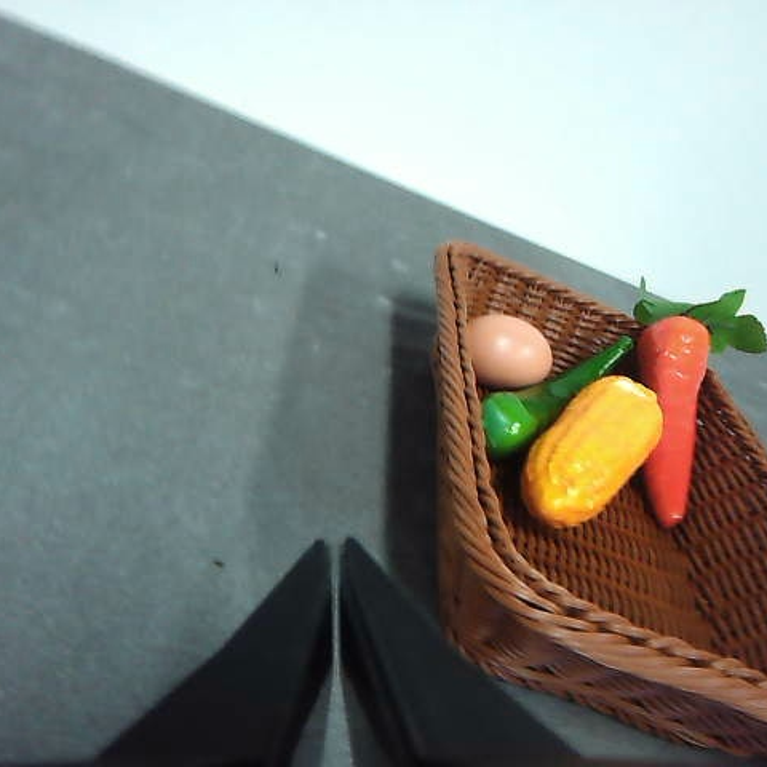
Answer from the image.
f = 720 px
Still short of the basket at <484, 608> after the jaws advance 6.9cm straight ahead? Yes.
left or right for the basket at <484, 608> Right.
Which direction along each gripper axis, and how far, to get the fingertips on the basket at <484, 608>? Right: 4.9cm, then down: 8.6cm, then forward: 9.9cm.
